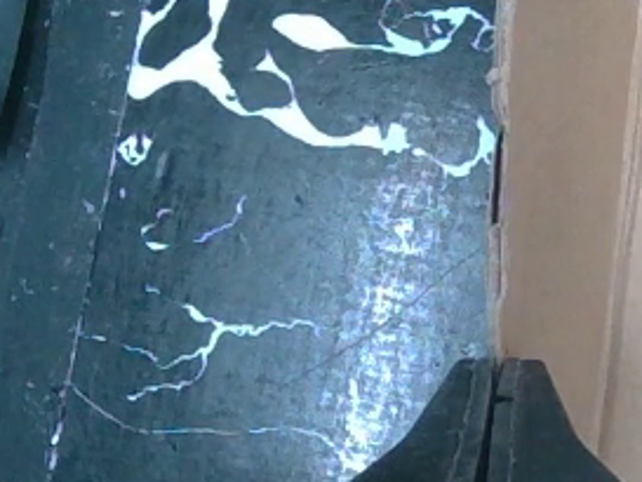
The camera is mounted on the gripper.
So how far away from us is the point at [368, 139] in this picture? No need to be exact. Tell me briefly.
20 centimeters.
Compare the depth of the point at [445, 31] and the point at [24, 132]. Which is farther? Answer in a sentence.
The farther one is the point at [24, 132].
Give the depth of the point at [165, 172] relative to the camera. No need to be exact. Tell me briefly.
22 centimeters.
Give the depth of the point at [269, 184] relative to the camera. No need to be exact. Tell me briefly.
21 centimeters from the camera.
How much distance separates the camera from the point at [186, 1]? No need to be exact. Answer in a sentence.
The camera is 22 centimeters from the point at [186, 1].
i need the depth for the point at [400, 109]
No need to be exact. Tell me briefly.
20 centimeters, roughly.
